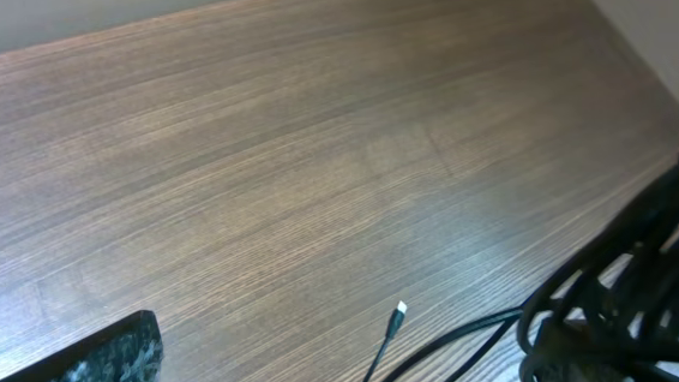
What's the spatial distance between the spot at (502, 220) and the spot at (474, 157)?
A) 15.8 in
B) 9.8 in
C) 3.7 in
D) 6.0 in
C)
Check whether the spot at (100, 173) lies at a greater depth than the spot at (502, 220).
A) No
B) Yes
A)
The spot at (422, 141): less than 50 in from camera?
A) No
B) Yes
B)
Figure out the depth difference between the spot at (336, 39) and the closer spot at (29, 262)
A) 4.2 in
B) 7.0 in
B)
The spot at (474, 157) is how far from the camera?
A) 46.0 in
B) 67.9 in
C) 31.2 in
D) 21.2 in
D)
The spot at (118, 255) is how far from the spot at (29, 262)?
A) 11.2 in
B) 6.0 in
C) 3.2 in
C)
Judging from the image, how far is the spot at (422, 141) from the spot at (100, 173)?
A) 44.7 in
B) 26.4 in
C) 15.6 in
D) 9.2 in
C)
